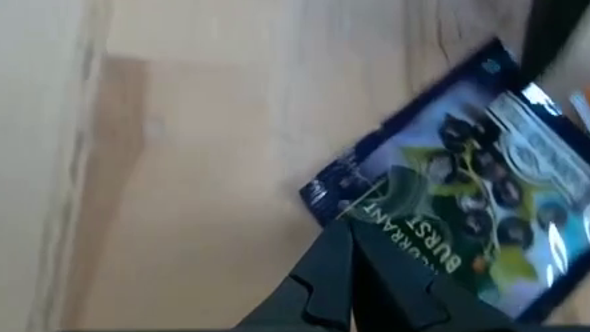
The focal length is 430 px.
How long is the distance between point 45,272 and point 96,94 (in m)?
0.041

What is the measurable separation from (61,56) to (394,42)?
0.273 ft

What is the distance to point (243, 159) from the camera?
99mm

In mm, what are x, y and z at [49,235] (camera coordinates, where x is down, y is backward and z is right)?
(14, -91, -51)

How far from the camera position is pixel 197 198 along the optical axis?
0.315 feet

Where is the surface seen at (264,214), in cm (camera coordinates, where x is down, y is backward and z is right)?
(1.1, -9.8, -0.7)

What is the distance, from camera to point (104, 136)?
96 mm

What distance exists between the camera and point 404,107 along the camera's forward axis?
0.369 ft

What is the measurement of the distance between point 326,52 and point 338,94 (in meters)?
0.011

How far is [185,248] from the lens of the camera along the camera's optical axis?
0.309ft

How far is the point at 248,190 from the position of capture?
9.8cm

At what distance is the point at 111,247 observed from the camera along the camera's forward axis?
0.092 m

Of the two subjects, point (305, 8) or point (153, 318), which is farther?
point (305, 8)

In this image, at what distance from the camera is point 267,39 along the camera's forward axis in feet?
0.364

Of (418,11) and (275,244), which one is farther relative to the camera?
(418,11)

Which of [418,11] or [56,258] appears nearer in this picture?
[56,258]

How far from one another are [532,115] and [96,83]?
11.3 cm

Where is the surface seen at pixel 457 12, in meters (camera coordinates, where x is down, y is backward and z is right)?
(-0.043, -0.119, 0.046)

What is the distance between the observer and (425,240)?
0.349 feet

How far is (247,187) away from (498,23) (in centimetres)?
8.5

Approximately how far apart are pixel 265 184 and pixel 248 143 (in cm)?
1.0
